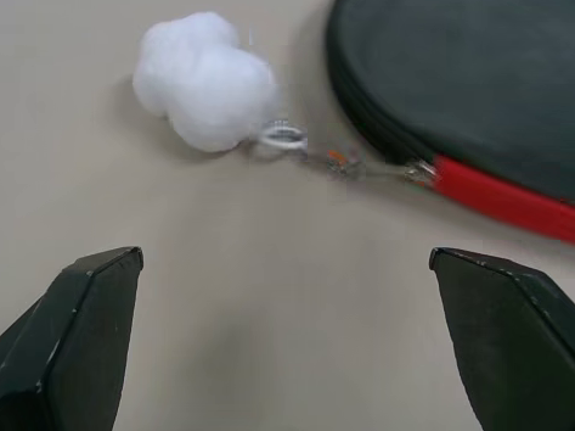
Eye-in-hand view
[INFO] est. length of the white fluffy ball at (203, 82): 0.06 meters
[INFO] object width the white fluffy ball at (203, 82): 0.04 meters
[INFO] measured depth of the white fluffy ball at (203, 82): 0.17 meters
